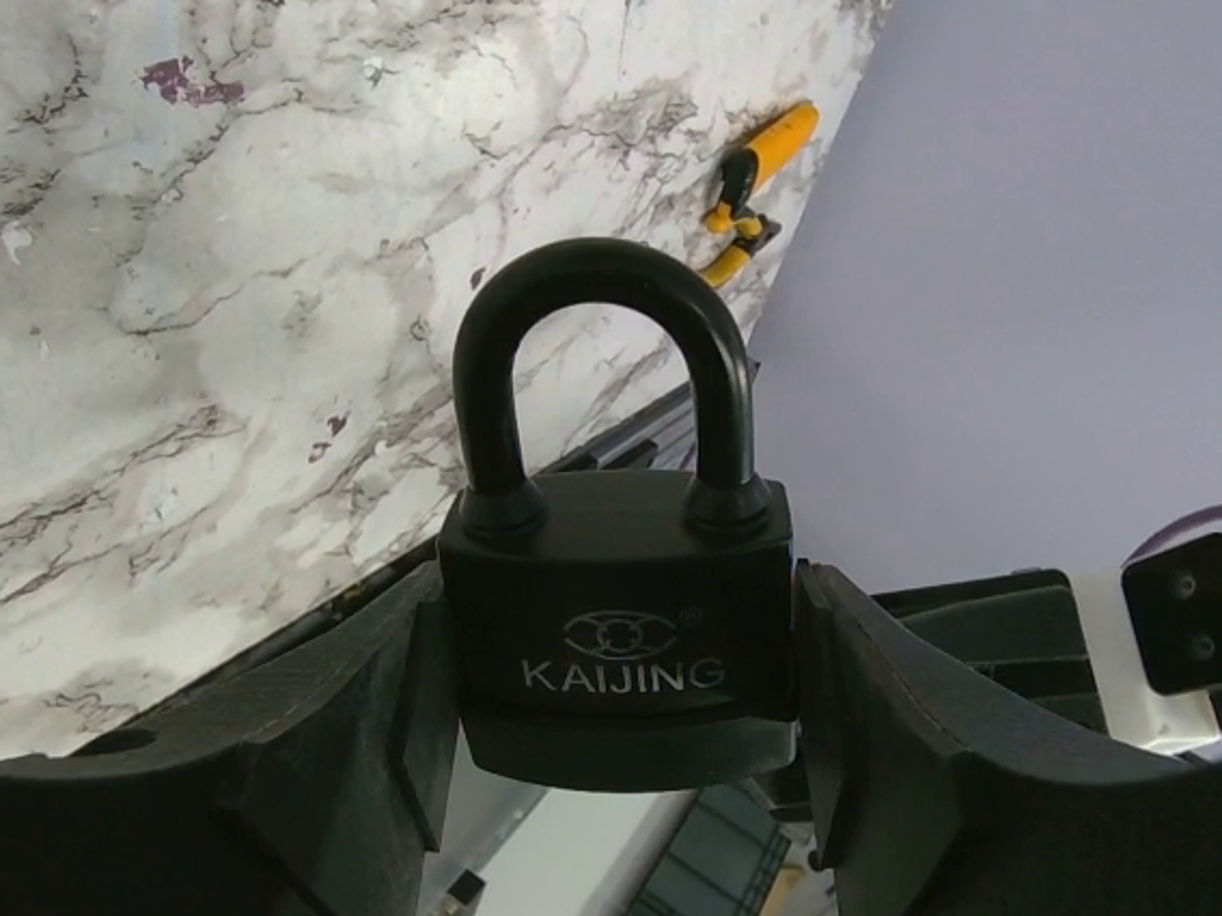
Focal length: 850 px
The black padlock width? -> Approx. 5.2 cm
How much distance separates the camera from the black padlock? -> Approx. 12.2 cm
